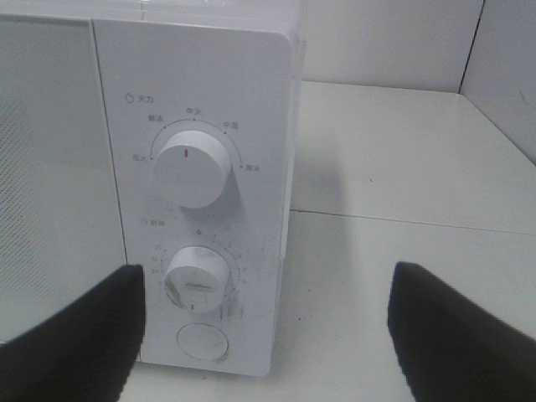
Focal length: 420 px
Q1. What's the round button located at (193, 165)'s width?
A1. 3.5 cm

Q2. what is distance of the microwave located at (147, 112) to the camera
A2. 21.1 cm

